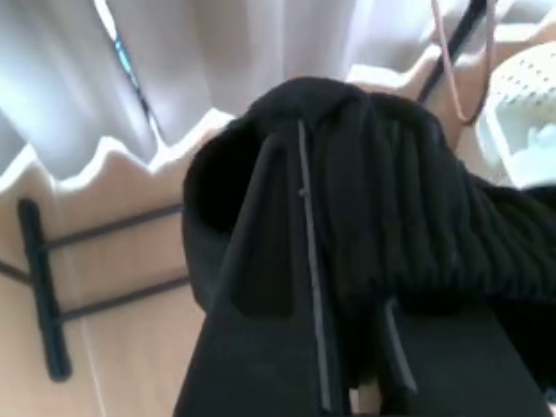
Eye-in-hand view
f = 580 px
Camera-to-spot at (47, 385) range? Give it in feet. Tell me briefly.
It's 4.2 feet away.

Give the depth of the spot at (150, 416) relative to the camera. Give it in feet. Tell me briefly.
Roughly 4.1 feet.

the spot at (136, 373) further than 8.6 feet from cam
No.

What's the spatial distance between the spot at (47, 385) and the spot at (228, 4)? Give it in feet. Tell me briefly.
roughly 2.9 feet

How far is the spot at (159, 11) from where the picture was taken? Give it in feet. Tell me briefly.
Estimated at 3.1 feet.

From where this photo was taken, how far away is the spot at (138, 298)? Give it in feet. Tell me briefly.
4.3 feet.

What is the true 3D distance from the spot at (159, 11) to the spot at (136, 373)? Give it in feet. Tell me briefly.
Somewhere around 2.5 feet.

Depth estimate for the spot at (228, 4), please. Give it in feet. Tell me briefly.
I'd estimate 3.2 feet.

